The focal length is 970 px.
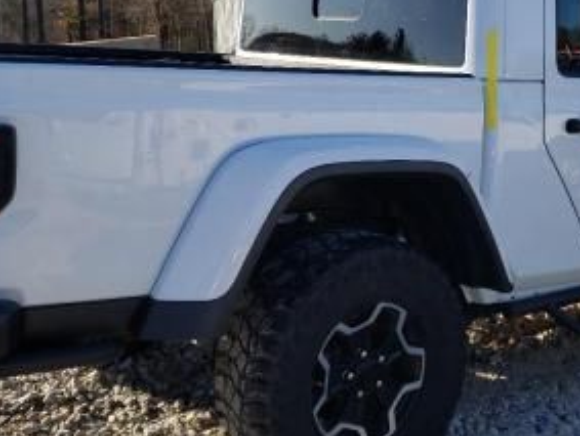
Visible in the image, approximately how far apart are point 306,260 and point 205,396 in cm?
144

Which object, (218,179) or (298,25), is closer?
(218,179)

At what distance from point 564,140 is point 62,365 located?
202 cm

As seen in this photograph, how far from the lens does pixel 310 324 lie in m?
3.02

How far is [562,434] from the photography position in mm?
3892

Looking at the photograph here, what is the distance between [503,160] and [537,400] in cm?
131

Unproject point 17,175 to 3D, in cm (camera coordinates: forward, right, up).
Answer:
(258, -70, 11)

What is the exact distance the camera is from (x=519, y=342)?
493 cm

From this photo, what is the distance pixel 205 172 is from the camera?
2.87 metres

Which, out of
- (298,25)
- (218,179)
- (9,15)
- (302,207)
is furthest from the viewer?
(9,15)

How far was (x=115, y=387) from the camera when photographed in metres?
4.45

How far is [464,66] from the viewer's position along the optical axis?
138 inches

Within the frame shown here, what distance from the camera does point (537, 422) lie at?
401cm

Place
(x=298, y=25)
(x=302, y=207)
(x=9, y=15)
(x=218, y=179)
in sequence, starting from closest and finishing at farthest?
1. (x=218, y=179)
2. (x=302, y=207)
3. (x=298, y=25)
4. (x=9, y=15)

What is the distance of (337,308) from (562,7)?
156cm

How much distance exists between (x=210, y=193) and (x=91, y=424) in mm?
1663

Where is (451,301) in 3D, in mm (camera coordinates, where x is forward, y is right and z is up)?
(3358, 566, -293)

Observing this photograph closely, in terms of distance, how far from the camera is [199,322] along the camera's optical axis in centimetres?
285

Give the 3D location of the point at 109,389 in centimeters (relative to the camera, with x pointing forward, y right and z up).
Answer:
(443, -79, -76)

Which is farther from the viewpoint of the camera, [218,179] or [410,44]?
[410,44]

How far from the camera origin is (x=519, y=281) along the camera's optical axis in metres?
3.64

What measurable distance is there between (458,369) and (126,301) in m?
1.25

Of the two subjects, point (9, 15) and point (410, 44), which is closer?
point (410, 44)
